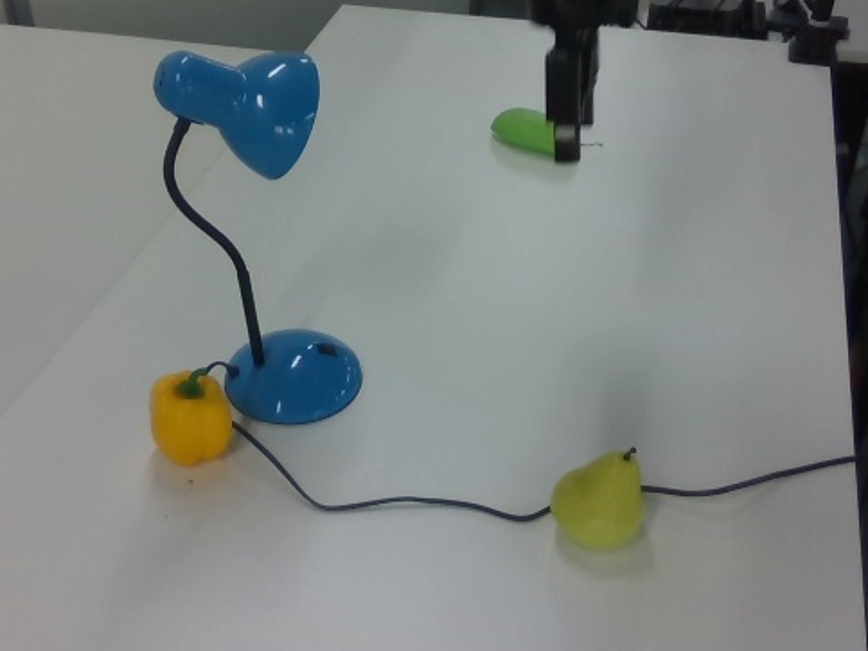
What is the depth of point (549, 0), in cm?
90.8
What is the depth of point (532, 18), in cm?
93.2
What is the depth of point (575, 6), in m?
0.901
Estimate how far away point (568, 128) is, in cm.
93.3
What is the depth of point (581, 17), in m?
0.905
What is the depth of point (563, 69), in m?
0.897
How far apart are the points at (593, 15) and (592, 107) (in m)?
0.130
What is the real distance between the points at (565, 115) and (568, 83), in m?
0.027
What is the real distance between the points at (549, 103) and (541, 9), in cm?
7.9
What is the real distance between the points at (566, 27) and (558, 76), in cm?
4.4
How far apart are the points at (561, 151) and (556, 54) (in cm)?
8.9
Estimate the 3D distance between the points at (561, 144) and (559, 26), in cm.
9.9
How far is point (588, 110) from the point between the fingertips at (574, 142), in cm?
4.7
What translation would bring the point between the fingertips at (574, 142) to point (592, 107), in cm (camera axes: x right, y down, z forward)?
2.2, -3.7, 2.3
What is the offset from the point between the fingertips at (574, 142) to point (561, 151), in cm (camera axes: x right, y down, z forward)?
-2.2, 1.5, -5.0
